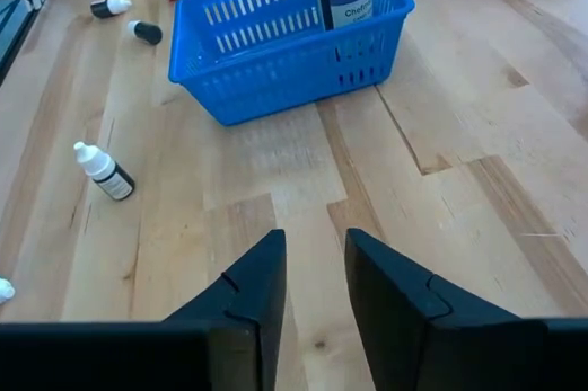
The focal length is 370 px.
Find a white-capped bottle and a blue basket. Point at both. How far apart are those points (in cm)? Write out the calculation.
White-capped bottle: at (107, 175), depth ≈ 23.5 cm
Blue basket: at (259, 60), depth ≈ 22.0 cm
Gap across the image ≈ 12.1 cm
Depth gap = 23.5 - 22.0 = 1.5 cm
Distance = √(gap across the image² + depth gap²) = √(12.1² + 1.5²) = 12.2 cm
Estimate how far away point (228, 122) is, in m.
0.26
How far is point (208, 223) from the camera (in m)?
0.23
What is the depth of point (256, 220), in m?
0.22
